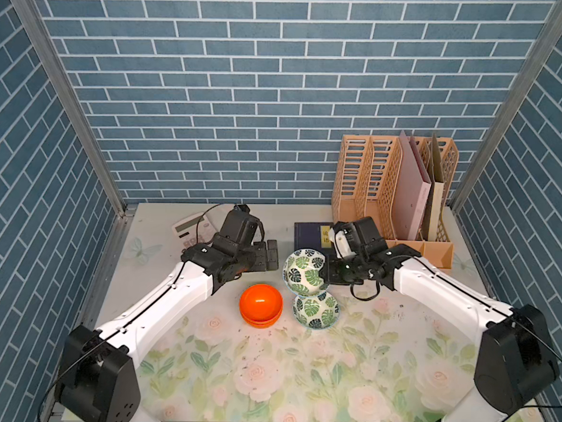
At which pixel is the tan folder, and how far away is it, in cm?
(435, 211), 94.8 cm
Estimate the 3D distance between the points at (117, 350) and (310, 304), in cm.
61.6
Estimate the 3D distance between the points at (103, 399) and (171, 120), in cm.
79.4
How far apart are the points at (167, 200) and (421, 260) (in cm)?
92.5
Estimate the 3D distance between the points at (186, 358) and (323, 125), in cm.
74.5
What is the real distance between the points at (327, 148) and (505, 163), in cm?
51.2
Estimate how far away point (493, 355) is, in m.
0.46
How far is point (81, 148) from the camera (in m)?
1.04
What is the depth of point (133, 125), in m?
1.02
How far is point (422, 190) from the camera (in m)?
0.89
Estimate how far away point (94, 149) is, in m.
1.06
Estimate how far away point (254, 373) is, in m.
0.87
